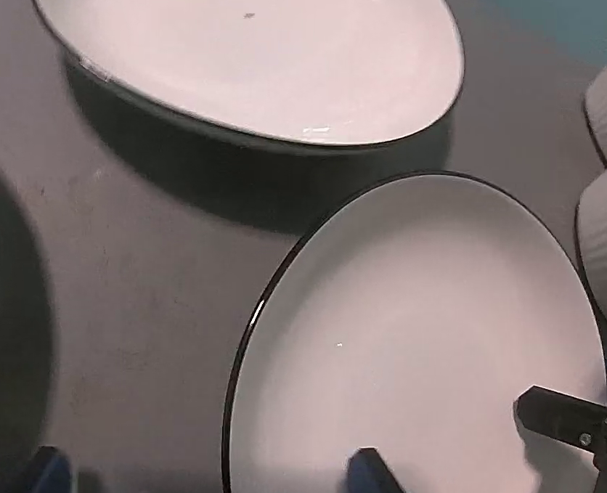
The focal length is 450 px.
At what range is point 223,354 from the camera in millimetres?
120

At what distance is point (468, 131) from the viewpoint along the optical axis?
187 millimetres

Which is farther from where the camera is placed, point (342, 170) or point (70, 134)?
point (342, 170)

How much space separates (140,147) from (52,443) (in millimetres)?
92

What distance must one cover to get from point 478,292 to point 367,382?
5.9cm

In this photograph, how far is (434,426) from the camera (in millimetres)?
139

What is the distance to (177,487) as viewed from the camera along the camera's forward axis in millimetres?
105

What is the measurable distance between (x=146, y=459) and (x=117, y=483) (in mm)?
11

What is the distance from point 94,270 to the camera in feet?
0.374

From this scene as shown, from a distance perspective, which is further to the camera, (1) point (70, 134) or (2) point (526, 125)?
(2) point (526, 125)

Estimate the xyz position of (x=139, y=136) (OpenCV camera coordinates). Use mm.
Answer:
(-49, -36, 131)

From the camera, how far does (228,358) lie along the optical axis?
4.75 inches

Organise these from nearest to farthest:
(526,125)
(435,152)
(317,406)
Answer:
(317,406), (435,152), (526,125)

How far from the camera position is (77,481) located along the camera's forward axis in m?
0.096

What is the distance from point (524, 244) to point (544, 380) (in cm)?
5.7

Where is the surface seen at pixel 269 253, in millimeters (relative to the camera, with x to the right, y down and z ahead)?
(-10, 2, 134)

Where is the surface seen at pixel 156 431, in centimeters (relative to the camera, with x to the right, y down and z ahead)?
(-3.9, 5.0, 10.7)

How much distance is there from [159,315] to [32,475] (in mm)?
57

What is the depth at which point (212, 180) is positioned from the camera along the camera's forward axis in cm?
13.4

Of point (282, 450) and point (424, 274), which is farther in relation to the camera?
point (424, 274)

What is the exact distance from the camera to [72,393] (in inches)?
4.03

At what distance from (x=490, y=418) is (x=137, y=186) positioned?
0.482 ft

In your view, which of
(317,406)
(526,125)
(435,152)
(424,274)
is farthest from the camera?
(526,125)
